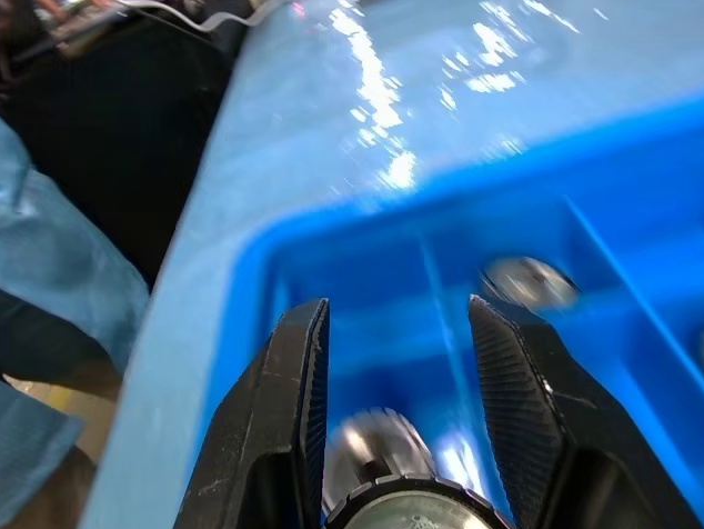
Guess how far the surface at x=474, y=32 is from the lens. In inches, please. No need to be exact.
approx. 16 inches

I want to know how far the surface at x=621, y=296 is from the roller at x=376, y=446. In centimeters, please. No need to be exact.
approx. 9 centimeters

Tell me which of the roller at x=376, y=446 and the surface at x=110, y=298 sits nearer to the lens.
the roller at x=376, y=446

